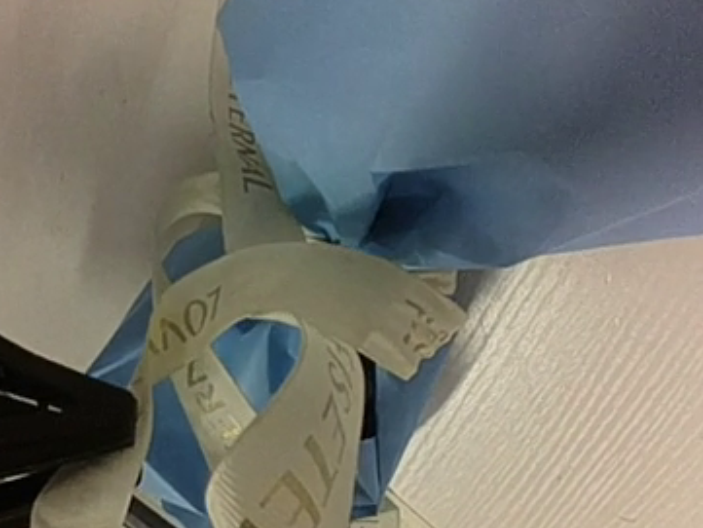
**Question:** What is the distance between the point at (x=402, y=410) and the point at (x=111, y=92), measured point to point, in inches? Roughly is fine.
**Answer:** 7

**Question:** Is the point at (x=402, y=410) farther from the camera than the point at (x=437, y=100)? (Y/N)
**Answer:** Y

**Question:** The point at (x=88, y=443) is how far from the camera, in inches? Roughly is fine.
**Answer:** 6

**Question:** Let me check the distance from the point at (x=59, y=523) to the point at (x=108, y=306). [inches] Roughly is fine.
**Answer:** 6

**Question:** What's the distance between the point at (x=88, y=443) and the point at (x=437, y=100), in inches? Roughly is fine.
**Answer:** 5

